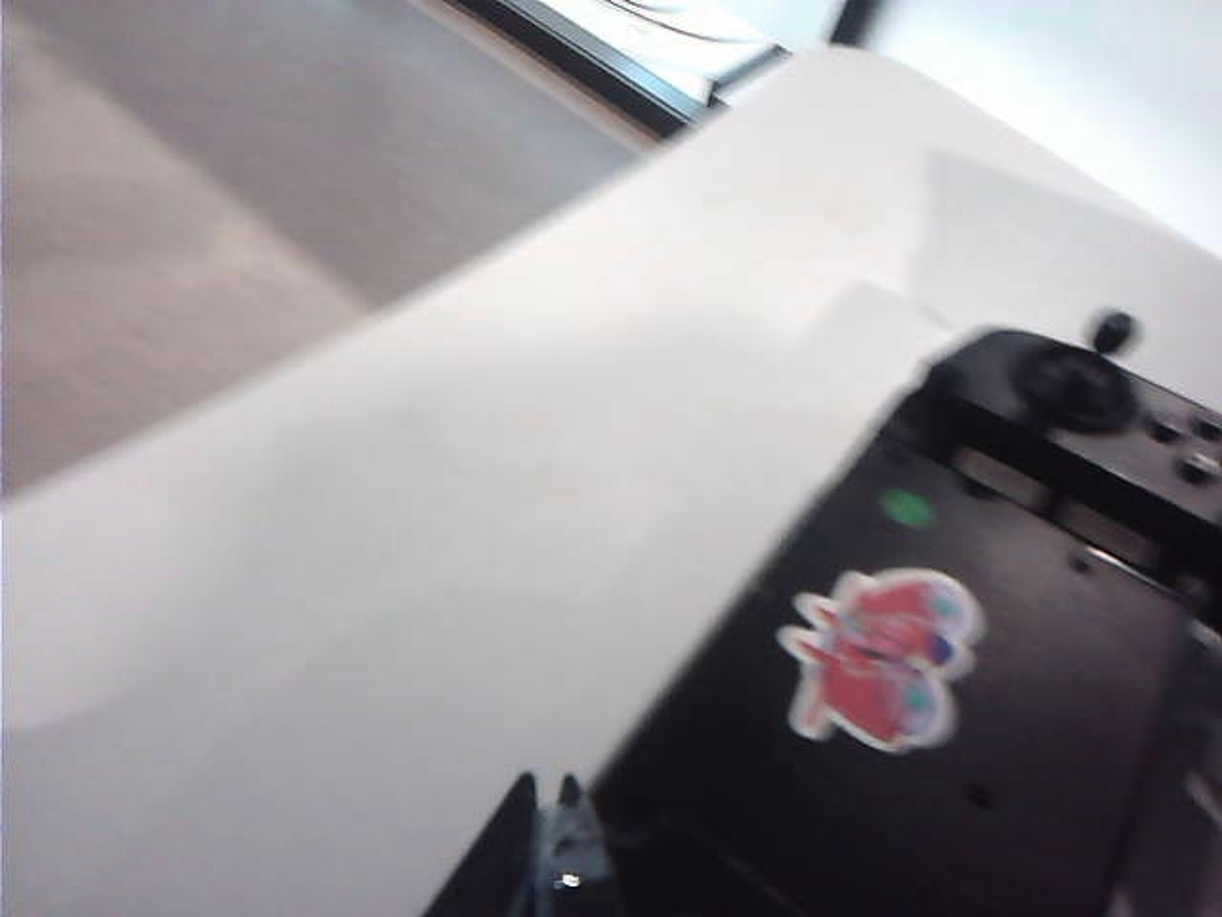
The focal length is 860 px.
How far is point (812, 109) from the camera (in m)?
0.370
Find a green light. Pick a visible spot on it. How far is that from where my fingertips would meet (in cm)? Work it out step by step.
Where the fingertips would meet: at (542, 808), depth: about 9.5 cm
Green light: at (905, 507), depth: about 20.4 cm
Ahead = object depth - fingertip depth = 20.4 - 9.5 = 10.9 cm
Right of the fingertips: about 7.5 cm
Down from the fingertips: about -2.7 cm
Straight-line distance = sqrt(ahead^2 + right^2 + down^2) = sqrt(10.9^2 + 7.5^2 + (-2.7)^2) = 13.5 cm
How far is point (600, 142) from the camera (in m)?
1.547
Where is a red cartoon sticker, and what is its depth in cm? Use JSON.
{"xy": [881, 650], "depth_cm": 17.8}
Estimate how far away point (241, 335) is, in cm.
109.3
